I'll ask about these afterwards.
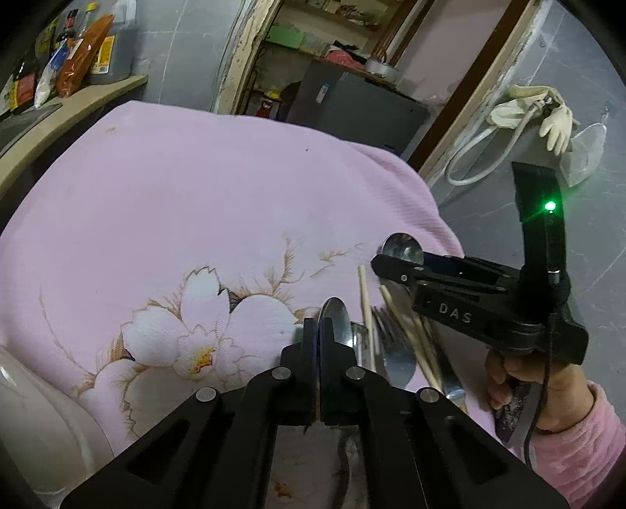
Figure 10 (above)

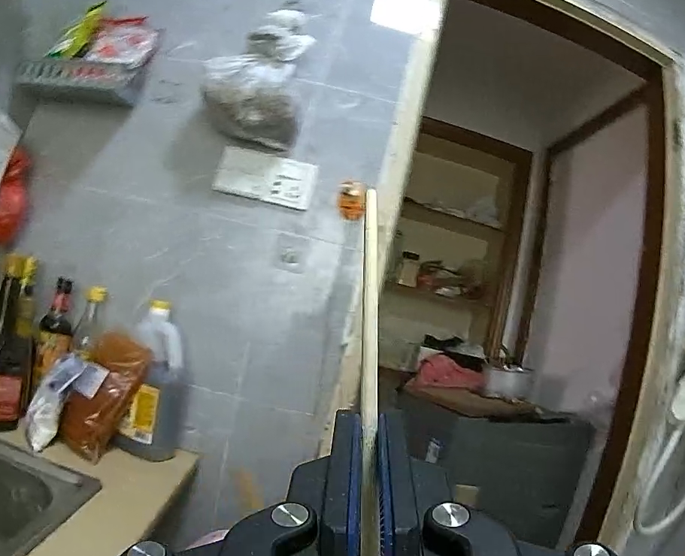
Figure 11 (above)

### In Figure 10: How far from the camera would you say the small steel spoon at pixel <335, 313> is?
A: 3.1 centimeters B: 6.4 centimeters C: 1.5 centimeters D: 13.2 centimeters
D

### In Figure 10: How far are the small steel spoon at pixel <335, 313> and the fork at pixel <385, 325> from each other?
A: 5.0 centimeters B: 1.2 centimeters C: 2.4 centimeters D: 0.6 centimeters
A

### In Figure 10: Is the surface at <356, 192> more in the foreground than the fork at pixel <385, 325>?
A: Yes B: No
B

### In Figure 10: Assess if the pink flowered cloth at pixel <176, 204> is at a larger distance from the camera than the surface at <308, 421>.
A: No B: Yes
B

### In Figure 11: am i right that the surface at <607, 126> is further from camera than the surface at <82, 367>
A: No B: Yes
B

